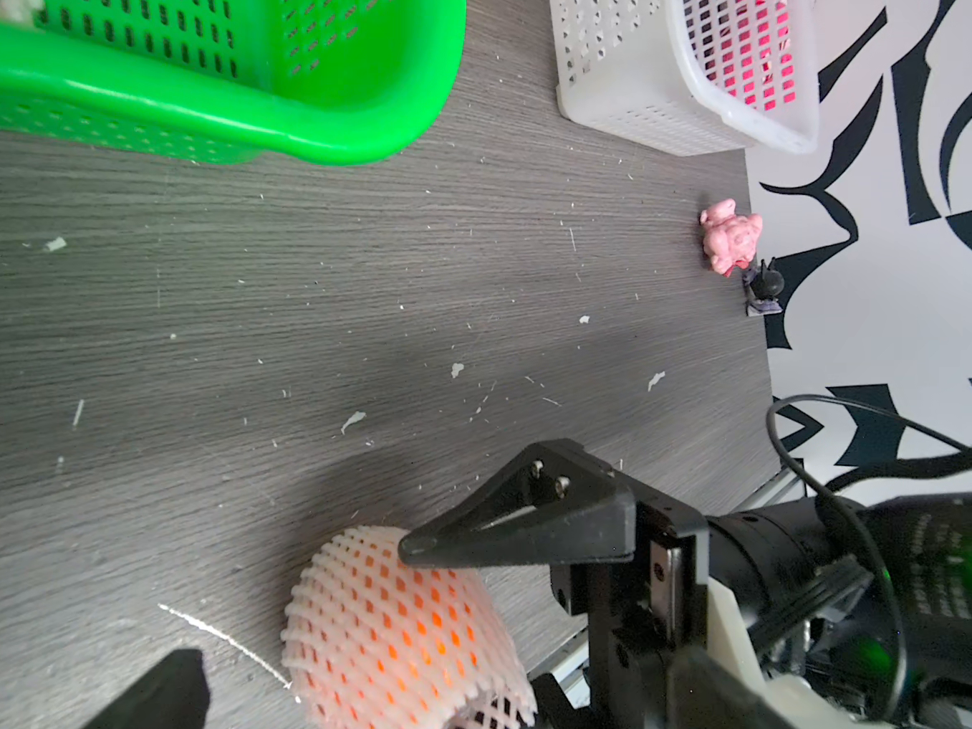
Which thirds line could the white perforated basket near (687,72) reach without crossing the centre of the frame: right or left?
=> right
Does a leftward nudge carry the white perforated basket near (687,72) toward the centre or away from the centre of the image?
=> toward the centre
